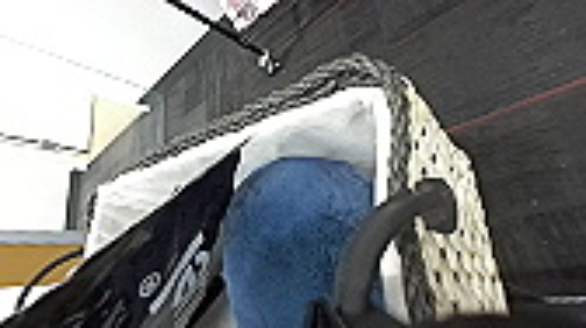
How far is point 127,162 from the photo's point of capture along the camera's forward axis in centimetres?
226.0

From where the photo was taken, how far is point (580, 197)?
1.999 feet

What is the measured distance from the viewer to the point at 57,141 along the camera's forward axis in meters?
2.548

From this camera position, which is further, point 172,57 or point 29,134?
point 29,134

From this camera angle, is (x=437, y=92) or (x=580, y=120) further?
(x=437, y=92)

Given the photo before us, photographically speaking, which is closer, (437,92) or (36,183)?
(437,92)

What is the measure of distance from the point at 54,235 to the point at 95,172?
1.638 metres

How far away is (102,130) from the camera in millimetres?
2641

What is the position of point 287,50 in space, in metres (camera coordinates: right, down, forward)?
(0.013, -0.477, 1.251)

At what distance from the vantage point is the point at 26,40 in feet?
4.654

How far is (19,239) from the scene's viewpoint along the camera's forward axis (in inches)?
45.39

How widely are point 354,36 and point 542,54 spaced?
1.741 feet

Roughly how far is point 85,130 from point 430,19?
9.456 ft

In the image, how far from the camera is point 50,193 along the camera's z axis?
2526 millimetres

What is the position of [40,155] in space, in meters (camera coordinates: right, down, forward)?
(-2.000, -0.094, 2.474)

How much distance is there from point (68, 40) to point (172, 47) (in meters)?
0.476

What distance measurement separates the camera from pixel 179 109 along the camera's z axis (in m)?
1.819

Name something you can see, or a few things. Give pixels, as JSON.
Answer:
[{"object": "black printed packet", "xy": [148, 270]}]
